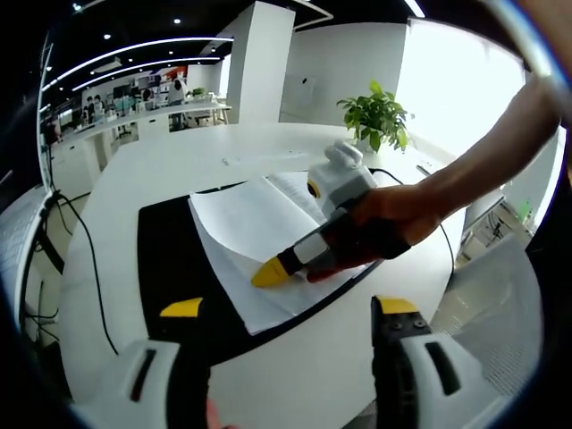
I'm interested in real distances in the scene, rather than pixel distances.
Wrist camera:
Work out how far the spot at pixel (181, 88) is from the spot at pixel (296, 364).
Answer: 489.2 centimetres.
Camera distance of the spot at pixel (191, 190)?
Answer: 37.6 centimetres.
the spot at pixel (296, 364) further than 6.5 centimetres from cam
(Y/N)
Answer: Y.
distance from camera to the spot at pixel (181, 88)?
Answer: 308.6 centimetres.
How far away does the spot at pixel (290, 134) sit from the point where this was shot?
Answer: 89.4 centimetres.
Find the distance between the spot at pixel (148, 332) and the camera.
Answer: 13.8 centimetres.
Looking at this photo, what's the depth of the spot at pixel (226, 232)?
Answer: 28.7 centimetres.
